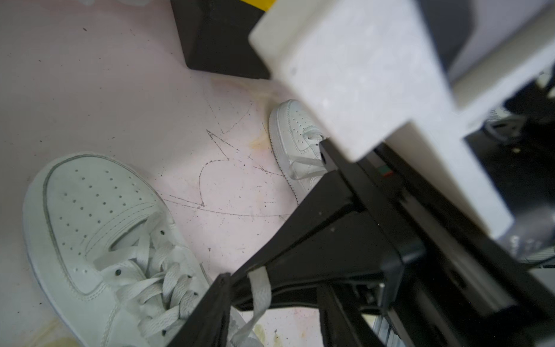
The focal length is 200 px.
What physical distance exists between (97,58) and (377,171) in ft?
1.01

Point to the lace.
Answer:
(259, 293)

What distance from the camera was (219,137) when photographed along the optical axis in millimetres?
292

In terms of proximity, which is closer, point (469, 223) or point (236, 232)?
point (469, 223)

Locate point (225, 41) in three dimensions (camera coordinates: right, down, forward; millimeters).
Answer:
(-67, -159, 254)

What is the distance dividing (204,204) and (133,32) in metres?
0.23

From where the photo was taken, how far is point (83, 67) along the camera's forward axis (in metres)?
0.21

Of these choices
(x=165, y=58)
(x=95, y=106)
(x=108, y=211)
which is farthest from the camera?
(x=165, y=58)

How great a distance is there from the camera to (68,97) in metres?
0.20

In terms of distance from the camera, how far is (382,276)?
0.242ft

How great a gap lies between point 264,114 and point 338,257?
313 millimetres

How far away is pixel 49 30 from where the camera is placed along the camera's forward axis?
203mm

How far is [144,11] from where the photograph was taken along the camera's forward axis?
0.886ft

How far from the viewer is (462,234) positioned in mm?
67

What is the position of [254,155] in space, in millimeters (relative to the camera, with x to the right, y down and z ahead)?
(-37, -28, 323)

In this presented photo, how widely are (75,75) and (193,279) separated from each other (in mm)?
235

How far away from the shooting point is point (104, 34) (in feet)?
0.76

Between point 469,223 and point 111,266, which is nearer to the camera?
point 469,223
